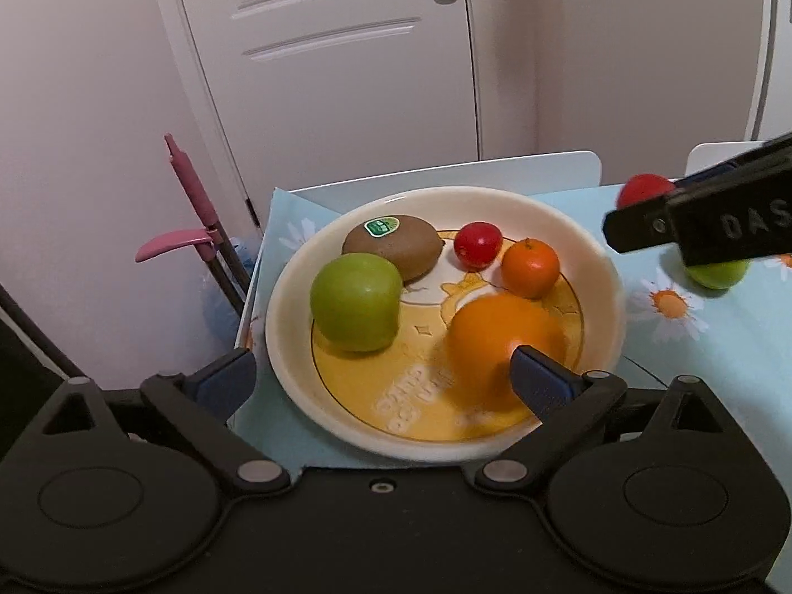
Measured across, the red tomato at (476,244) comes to 3.3 centimetres.
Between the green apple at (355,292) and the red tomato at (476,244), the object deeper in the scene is the red tomato.
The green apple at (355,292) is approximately 4.6 centimetres in width.
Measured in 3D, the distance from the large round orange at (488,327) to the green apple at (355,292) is 7.0 centimetres.
